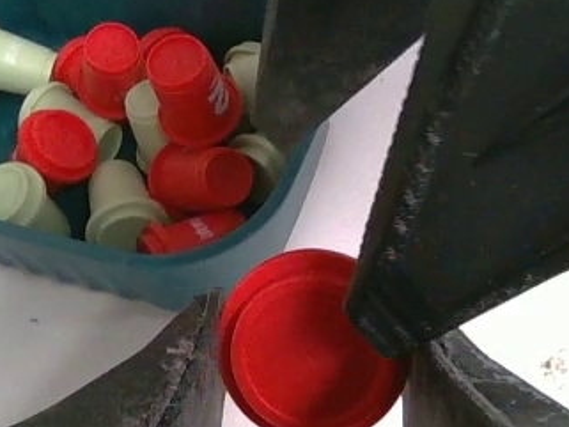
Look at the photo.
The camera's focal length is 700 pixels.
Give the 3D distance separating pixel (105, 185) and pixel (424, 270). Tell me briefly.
Just about 0.232m.
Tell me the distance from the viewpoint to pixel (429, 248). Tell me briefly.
About 0.096m.
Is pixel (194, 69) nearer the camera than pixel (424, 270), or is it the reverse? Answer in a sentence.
Pretty sure it's pixel (424, 270).
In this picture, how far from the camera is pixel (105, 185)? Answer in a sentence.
It's 0.306m away.
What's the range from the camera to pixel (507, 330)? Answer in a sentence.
Its depth is about 0.280m.
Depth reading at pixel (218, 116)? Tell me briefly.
Maybe 0.284m.
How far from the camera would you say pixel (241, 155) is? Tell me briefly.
Estimated at 0.293m.
